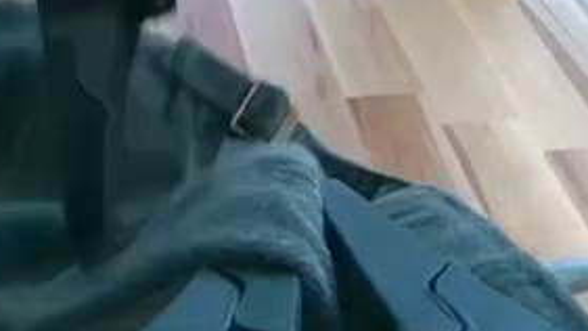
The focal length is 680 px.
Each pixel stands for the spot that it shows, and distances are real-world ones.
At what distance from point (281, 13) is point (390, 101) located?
0.08 m

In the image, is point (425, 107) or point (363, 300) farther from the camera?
point (425, 107)

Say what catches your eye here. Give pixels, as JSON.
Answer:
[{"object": "back strap", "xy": [237, 99]}]

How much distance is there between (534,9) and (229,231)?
371mm

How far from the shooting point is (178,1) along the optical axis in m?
0.35

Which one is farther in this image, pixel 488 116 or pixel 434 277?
pixel 488 116

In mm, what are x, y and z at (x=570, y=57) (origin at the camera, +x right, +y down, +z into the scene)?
(153, -61, 385)

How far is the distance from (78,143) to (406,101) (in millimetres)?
230

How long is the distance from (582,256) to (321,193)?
23.6 centimetres

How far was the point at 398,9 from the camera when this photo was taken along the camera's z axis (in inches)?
15.16

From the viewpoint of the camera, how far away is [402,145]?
1.053 feet

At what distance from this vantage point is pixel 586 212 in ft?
1.04

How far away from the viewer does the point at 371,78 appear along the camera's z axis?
0.34m

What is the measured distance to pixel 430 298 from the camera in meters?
0.07

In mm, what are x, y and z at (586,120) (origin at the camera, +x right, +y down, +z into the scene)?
(148, -24, 355)

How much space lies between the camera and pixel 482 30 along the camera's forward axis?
386 mm

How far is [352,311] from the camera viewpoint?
8.0 cm
